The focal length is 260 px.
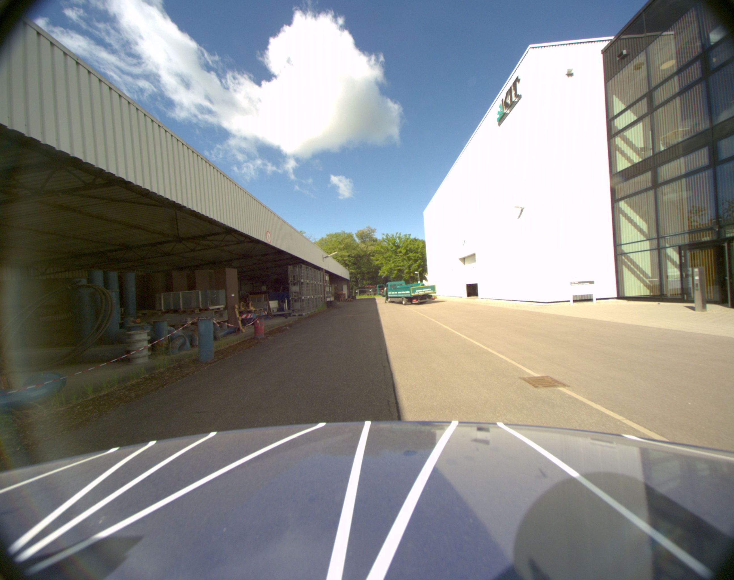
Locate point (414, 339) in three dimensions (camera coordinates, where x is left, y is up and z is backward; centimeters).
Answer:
(-159, -157, -879)

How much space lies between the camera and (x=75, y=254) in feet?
45.9

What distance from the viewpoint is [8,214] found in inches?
343

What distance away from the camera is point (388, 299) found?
3146 cm

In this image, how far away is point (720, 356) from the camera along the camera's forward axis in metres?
4.86

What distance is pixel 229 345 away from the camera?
811 cm

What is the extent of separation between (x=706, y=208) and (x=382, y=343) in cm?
1401

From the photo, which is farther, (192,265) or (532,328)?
(192,265)

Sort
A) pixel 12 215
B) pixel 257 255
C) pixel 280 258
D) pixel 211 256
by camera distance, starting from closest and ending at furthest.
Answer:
pixel 12 215
pixel 211 256
pixel 257 255
pixel 280 258

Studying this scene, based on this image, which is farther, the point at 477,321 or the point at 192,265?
the point at 192,265

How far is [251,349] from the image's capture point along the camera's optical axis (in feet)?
26.6

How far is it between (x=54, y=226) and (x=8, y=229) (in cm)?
114

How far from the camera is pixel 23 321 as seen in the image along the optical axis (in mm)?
6601

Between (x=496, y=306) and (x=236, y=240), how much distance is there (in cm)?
1744

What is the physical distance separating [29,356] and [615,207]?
24353 mm

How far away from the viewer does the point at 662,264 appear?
560 inches

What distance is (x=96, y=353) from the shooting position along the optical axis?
21.6 feet

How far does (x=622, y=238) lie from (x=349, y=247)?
56862 millimetres

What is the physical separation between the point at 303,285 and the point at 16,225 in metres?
11.9

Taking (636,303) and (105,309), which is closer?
(105,309)

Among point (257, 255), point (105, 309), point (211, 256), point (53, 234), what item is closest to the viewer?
point (105, 309)

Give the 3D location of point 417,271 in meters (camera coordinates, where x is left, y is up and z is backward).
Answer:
(-11.47, 5.00, -60.22)

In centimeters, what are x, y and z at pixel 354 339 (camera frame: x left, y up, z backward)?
(51, -162, -904)
